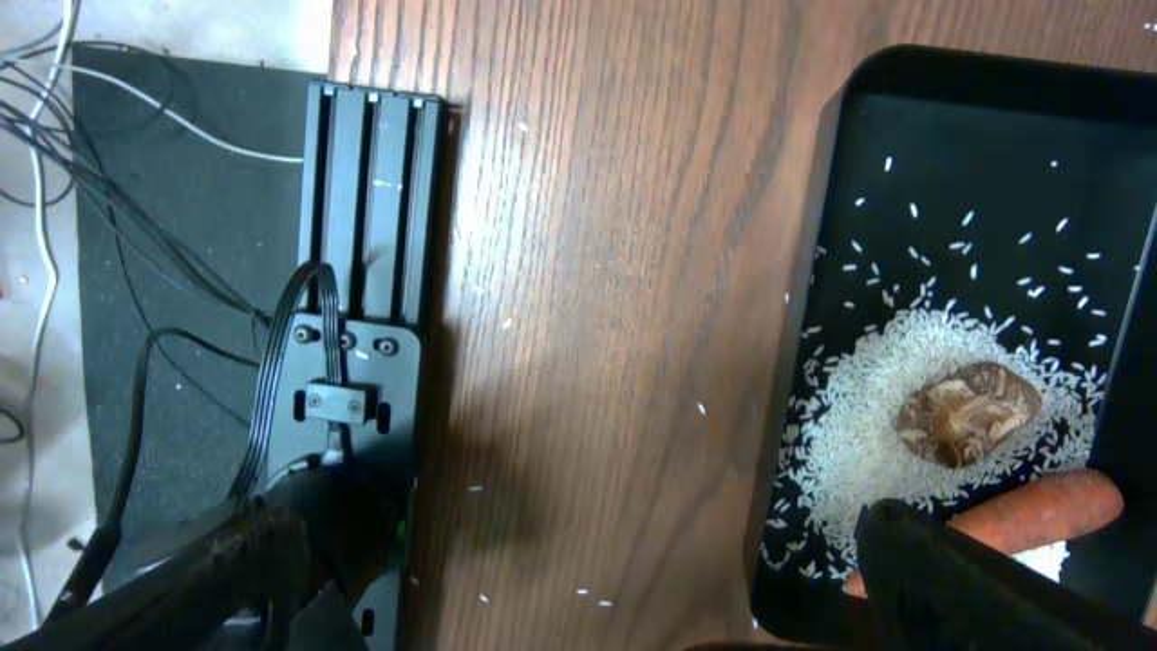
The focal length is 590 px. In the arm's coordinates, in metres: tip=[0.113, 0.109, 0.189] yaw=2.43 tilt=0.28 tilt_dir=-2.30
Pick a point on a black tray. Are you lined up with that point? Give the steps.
Black tray: at (1018, 138)
Going straight down, the gripper lands at: (578, 324)
Offset right in the image ≈ 0.202 m
Offset up in the image ≈ 0.091 m
Image right, in the arm's axes = (cos(yaw), sin(yaw)) = (cos(2.43), sin(2.43)) = (-0.757, 0.653)
Image up, in the arm's axes = (-sin(yaw), cos(yaw)) = (-0.653, -0.757)
Move = offset right × image right + offset up × image up = 0.202 × (-0.757, 0.653) + 0.091 × (-0.653, -0.757) = (-0.212, 0.063) m
Target = tip + move = (0.113, 0.109) + (-0.212, 0.063) = (-0.099, 0.172) m
Distance to move = √((-0.212)² + 0.063²) = 0.221 m
Lined up (within 0.02 m)? 0.221 ≥ 0.02, so no
